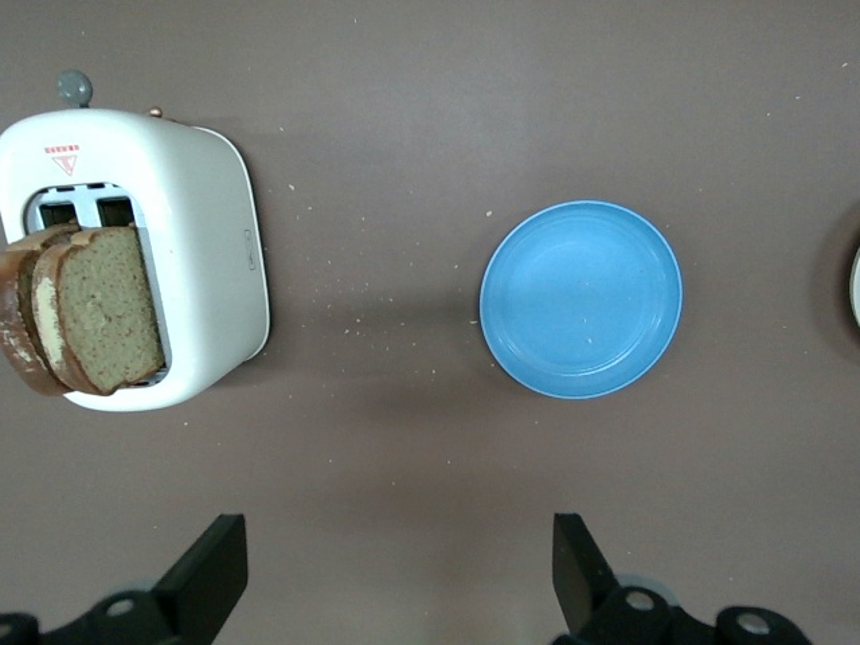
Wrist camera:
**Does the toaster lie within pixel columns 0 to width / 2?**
yes

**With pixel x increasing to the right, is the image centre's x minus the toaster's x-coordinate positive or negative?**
positive

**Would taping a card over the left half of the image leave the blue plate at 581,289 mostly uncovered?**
yes

